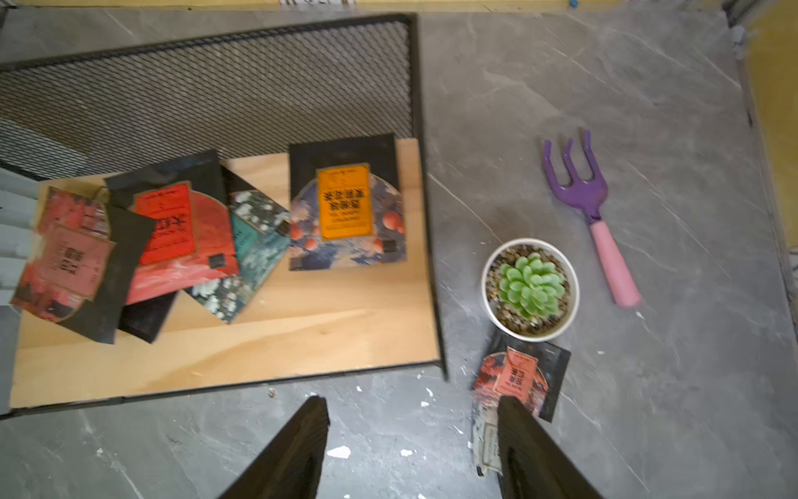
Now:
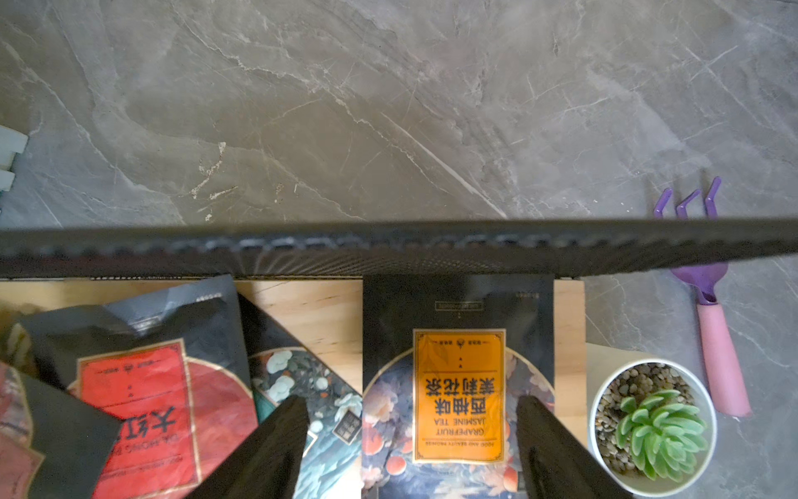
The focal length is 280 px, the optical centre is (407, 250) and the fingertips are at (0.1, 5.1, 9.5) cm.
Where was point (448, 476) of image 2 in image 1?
[341, 247]
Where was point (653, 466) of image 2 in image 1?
[525, 309]
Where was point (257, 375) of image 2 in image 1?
[231, 203]
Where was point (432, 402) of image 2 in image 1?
[328, 204]
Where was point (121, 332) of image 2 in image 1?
[156, 182]
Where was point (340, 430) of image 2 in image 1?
[278, 230]
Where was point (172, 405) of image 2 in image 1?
[183, 213]
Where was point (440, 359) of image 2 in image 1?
[332, 181]
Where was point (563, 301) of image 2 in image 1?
[405, 150]
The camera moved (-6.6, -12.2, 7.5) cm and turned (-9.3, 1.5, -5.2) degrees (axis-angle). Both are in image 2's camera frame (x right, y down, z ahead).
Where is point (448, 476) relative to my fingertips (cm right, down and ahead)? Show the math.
Same point in image 1: (341, 247)
Lens distortion: small
Corrected for the turn = (341, 247) rotated by (9.3, -1.5, 5.2) degrees = (335, 194)
Disparity in y = 194 - 476 = -282 px
Pixels from centre = 194 - 250 = -56 px
Depth = (focal length * move down - pixels from centre * move ahead) / disparity = (280 * (-12.2) - (-56) * 7.5) / (-282) = (-3416 - (-420)) / (-282) = -2996 / (-282) = 10.6 cm
Right of the camera ~ 1.5 cm
Down from the camera ~ 8.0 cm
Offset = (right, down, depth) - fingertips = (1.5, 8.0, 10.6) - (0.1, 5.1, 9.5) = (1.4, 2.9, 1.1) cm
Is that point where the fingertips would close? no
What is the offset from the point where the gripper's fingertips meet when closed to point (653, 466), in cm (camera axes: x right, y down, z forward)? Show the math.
Same point in image 1: (525, 309)
Lens distortion: small
Corrected for the turn = (525, 309) rotated by (9.3, -1.5, 5.2) degrees = (510, 272)
Disparity in y = 272 - 466 = -194 px
Pixels from centre = 272 - 250 = 22 px
Depth = (focal length * move down - pixels from centre * move ahead) / disparity = (280 * (-12.2) - 22 * 7.5) / (-194) = (-3416 - 165) / (-194) = -3581 / (-194) = 18.5 cm
Right of the camera ~ 16.2 cm
Down from the camera ~ 13.4 cm
Offset = (right, down, depth) - fingertips = (16.2, 13.4, 18.5) - (0.1, 5.1, 9.5) = (16.1, 8.3, 9.0) cm
Is that point where the fingertips would close? no
